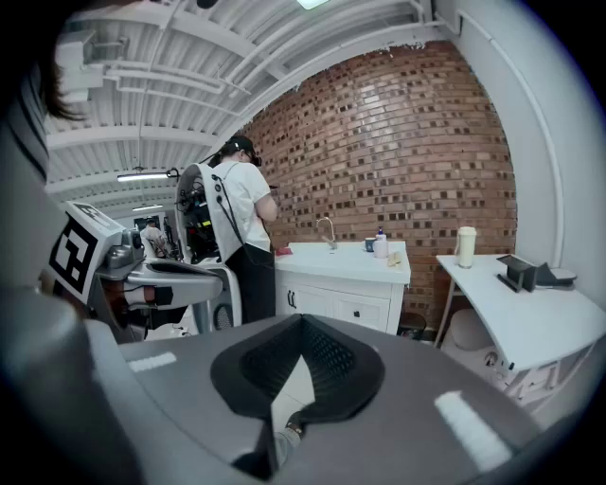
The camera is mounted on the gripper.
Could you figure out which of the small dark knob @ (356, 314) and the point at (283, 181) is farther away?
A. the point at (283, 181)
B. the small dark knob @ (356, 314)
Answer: A. the point at (283, 181)
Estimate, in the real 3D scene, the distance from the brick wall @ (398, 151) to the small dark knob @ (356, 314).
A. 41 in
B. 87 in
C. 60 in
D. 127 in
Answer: A. 41 in
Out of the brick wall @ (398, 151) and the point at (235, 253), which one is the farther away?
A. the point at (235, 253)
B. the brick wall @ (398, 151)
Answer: B. the brick wall @ (398, 151)
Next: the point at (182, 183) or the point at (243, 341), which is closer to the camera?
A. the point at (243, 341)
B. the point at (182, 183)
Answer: A. the point at (243, 341)
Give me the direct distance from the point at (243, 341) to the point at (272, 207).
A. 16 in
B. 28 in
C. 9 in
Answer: B. 28 in
